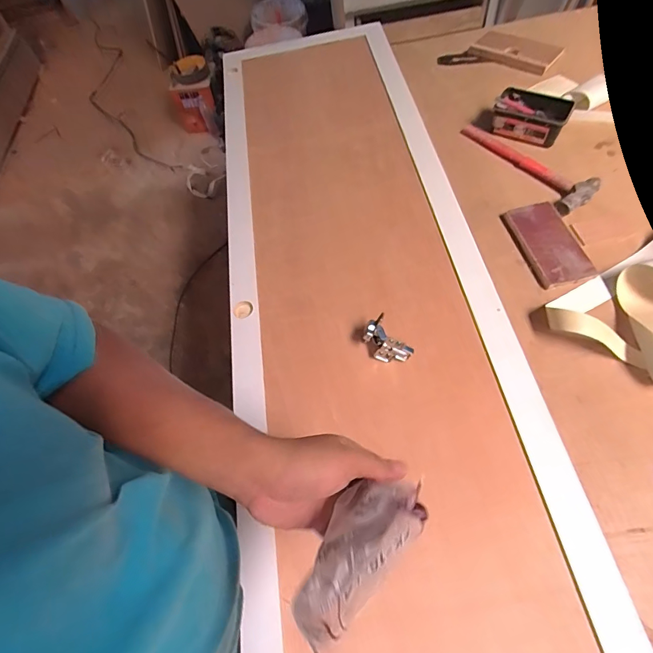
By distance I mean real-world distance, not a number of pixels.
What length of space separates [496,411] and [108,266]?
6.152 feet

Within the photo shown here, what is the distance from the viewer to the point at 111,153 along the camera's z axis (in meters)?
2.261

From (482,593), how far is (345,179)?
731mm

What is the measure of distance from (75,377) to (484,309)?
22.05 inches

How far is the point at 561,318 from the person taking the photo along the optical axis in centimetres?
57.7

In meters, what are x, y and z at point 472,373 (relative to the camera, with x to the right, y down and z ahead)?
(0.219, 0.070, 0.583)

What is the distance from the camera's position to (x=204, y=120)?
6.512 feet

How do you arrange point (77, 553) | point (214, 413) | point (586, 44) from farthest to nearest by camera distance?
1. point (586, 44)
2. point (214, 413)
3. point (77, 553)

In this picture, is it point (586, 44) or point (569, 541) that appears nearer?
point (569, 541)

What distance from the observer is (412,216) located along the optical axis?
730mm

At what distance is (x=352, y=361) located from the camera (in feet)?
2.008

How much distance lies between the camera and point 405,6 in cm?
161.5

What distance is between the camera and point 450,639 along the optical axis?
44.4 centimetres

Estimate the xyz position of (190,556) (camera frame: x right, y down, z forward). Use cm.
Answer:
(-10.5, 17.8, 29.9)

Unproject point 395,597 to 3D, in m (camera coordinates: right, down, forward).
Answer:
(0.083, 0.327, 0.468)

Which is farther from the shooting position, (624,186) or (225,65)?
(225,65)

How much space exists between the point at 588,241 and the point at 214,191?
1698mm

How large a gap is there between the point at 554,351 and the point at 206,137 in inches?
77.30

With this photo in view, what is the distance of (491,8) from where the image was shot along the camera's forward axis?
5.857 ft

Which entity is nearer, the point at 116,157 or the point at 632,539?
the point at 632,539

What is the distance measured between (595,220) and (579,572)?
586 millimetres

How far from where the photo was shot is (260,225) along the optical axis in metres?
0.808

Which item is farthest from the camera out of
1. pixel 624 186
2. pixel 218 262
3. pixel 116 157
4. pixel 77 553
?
pixel 116 157
